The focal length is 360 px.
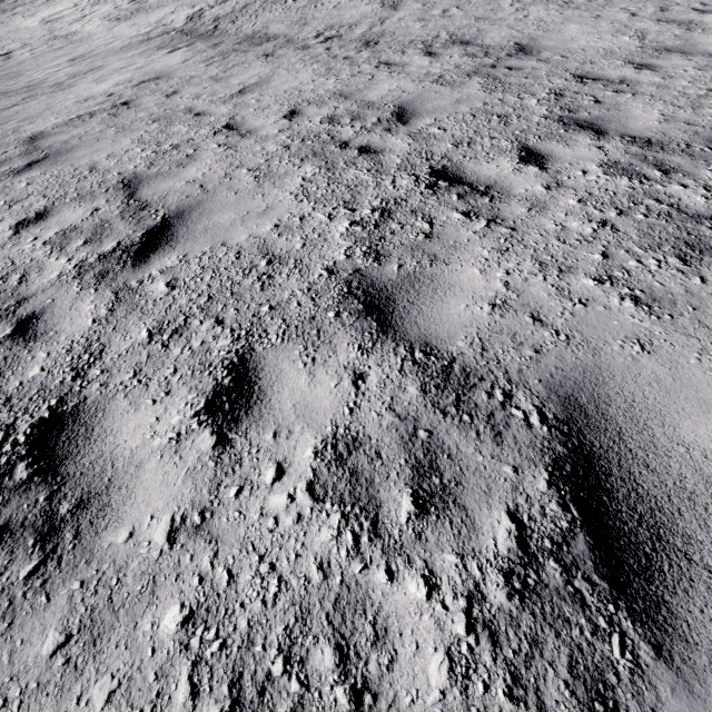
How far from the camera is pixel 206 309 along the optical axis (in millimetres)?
2721

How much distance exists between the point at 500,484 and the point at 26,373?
3.07 m

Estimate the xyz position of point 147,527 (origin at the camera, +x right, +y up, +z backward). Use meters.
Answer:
(-0.98, -0.80, -1.67)

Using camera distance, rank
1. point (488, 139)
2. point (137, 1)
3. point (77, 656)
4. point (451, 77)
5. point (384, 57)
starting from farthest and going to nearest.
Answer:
point (137, 1), point (384, 57), point (451, 77), point (488, 139), point (77, 656)

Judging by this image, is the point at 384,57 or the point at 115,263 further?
the point at 384,57

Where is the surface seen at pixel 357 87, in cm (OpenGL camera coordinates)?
(3, 505, -670)

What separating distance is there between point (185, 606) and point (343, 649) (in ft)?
2.16

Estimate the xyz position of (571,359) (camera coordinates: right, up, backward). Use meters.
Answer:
(1.25, -0.02, -2.07)

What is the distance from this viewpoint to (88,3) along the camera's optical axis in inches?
1033

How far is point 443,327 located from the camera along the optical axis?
2354 millimetres

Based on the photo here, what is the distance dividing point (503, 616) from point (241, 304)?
2.42 meters

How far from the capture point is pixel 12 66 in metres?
14.3

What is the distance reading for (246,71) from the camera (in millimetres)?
8648

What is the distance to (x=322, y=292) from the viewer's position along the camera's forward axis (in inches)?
108

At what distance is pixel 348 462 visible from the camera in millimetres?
1785

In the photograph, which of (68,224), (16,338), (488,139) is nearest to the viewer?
(16,338)

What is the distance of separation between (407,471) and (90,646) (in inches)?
56.4

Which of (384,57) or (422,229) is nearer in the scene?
(422,229)

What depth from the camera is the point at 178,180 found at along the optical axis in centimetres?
455

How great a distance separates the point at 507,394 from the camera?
196 centimetres

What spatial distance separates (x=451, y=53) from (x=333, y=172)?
5.96 meters

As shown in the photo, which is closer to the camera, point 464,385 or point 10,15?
point 464,385

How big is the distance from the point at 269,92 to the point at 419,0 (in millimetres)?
9031
